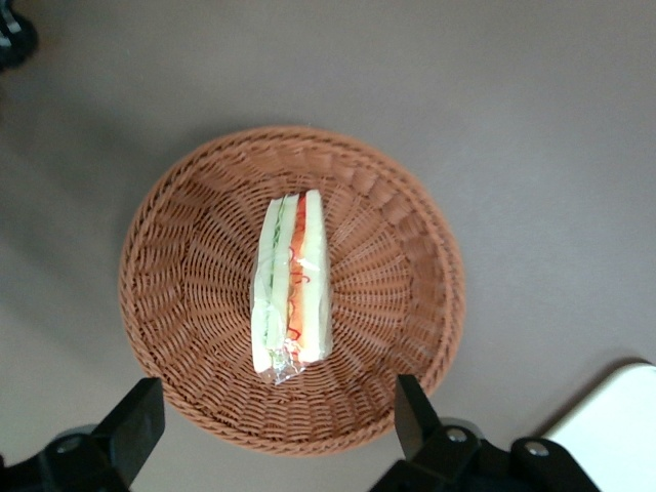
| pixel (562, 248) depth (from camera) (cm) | 37 |
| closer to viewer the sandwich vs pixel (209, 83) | sandwich |
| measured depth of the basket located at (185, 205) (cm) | 34 |
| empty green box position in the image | Not visible |
